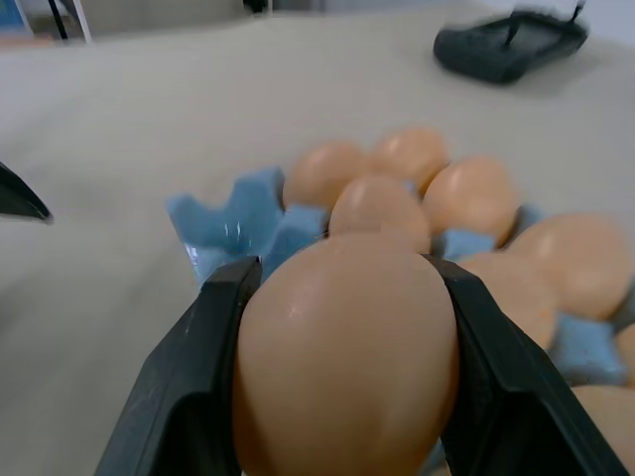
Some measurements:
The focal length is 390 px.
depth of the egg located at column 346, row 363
approximately 5.9cm

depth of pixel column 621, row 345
approximately 13.2cm

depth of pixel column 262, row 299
approximately 6.7cm

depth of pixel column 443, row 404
approximately 6.2cm

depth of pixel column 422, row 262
approximately 7.3cm

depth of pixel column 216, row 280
approximately 7.7cm

